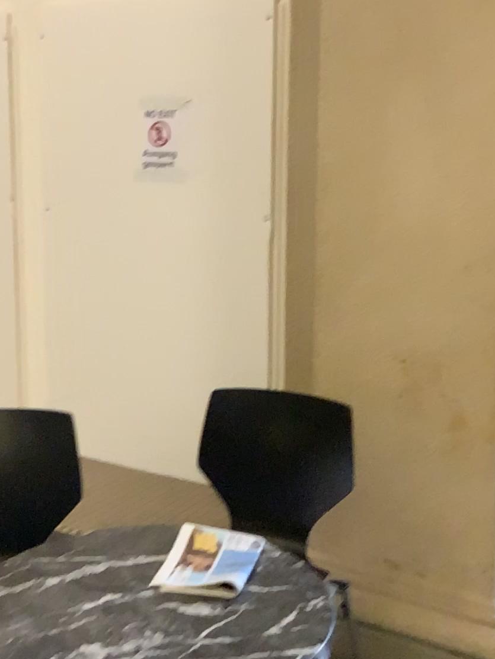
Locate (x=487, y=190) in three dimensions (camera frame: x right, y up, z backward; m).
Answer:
(0.61, 0.35, -2.43)

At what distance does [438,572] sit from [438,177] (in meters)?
1.08

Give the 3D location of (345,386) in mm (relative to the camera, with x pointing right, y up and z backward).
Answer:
(277, -160, -2743)

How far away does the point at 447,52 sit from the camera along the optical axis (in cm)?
242

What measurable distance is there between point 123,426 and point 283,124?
5.50 ft

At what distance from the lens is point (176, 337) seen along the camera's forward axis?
4.13 meters

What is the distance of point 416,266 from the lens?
101 inches

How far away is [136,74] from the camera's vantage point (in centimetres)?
401

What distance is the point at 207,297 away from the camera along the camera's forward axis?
158 inches

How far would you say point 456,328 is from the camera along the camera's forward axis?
2.54 meters

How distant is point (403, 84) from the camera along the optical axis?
249cm

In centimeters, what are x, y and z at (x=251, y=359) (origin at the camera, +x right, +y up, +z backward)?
(2, -12, -395)

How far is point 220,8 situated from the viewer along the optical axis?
378cm

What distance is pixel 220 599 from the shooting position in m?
1.68

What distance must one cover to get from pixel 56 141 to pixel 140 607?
303cm
